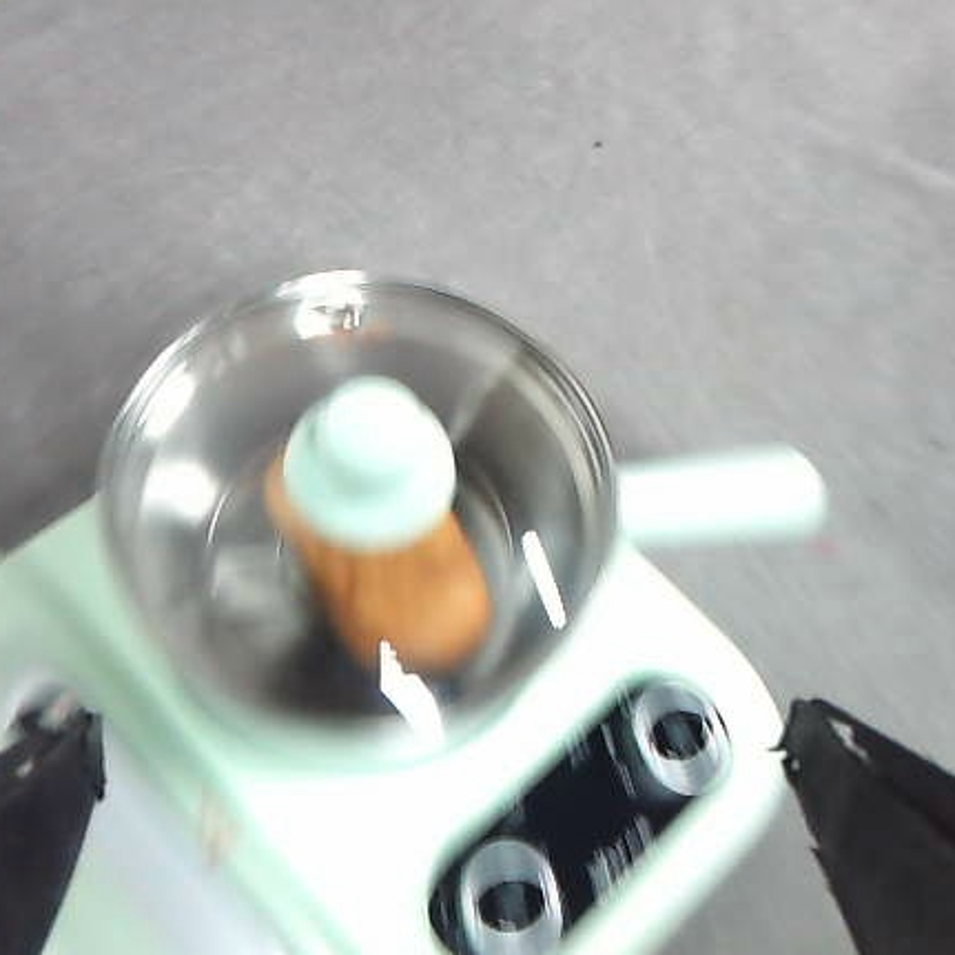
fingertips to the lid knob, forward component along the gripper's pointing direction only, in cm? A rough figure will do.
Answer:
15 centimetres
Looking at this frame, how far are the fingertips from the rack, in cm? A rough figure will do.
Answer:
I don't see any rack in this image.
